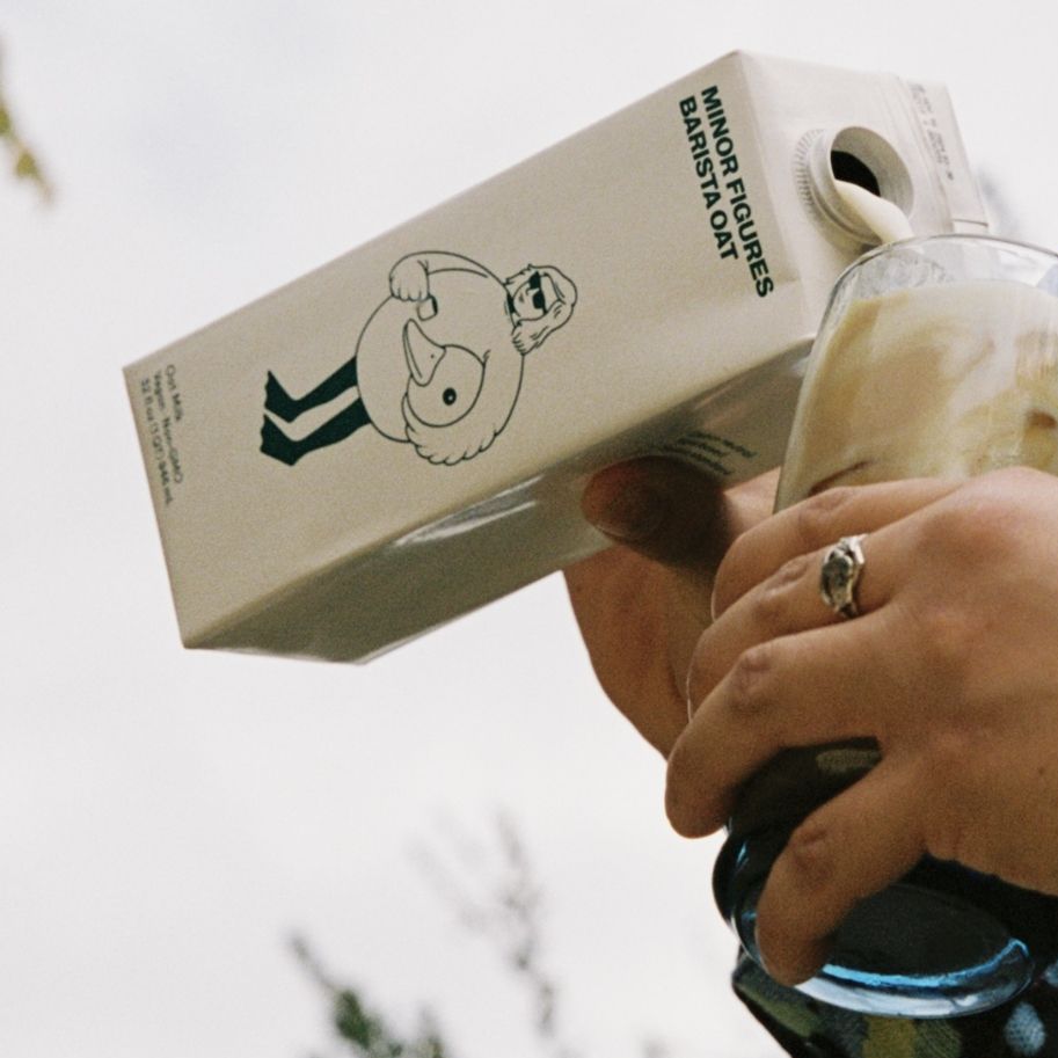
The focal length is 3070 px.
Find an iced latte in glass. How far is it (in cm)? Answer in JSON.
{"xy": [939, 415], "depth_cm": 55.6}
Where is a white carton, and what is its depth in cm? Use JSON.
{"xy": [524, 358], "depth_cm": 66.7}
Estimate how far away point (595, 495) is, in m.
0.68
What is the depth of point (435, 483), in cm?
67.5
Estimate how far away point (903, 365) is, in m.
0.57
